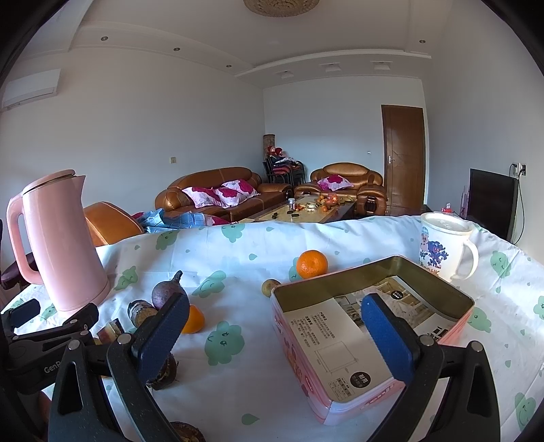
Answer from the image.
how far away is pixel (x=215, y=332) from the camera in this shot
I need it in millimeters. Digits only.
220

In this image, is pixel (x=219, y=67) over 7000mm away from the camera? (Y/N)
N

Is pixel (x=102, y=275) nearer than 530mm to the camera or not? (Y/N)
Y

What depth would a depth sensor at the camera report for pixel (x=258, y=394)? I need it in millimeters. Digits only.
143

